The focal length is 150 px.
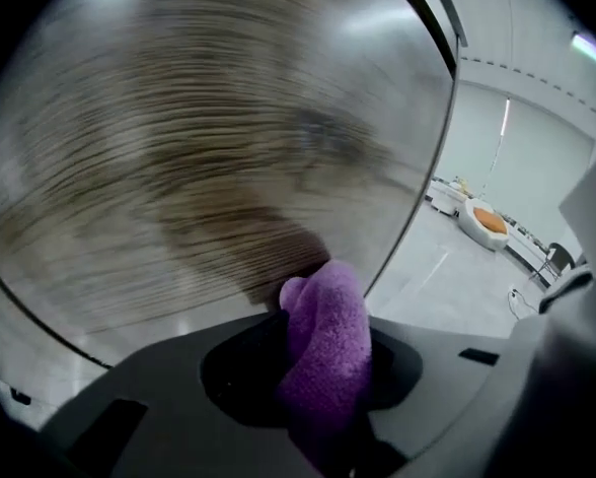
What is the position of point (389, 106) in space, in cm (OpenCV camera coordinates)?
(5.4, -7.9, 6.4)

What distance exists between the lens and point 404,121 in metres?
0.077

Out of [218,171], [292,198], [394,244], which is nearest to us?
[218,171]

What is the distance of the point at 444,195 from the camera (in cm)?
195.8

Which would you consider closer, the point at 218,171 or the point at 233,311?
the point at 218,171

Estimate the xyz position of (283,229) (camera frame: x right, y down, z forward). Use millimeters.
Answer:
(-8, -5, 79)

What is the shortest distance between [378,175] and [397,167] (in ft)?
0.090

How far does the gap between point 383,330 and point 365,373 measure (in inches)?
1.00

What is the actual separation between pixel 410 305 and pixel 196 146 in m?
0.865

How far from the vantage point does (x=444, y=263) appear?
0.881m

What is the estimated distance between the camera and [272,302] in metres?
0.115

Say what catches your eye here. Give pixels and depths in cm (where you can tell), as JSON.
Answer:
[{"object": "purple cloth", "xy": [325, 348]}, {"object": "wood-grain cabinet door", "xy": [200, 160], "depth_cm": 4.2}]

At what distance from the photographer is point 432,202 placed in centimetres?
217.8

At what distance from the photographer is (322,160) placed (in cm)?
6.7

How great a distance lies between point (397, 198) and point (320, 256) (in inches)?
3.91

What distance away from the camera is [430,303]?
0.598 m

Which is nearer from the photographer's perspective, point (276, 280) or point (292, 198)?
point (292, 198)

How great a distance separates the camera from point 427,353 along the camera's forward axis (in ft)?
0.135
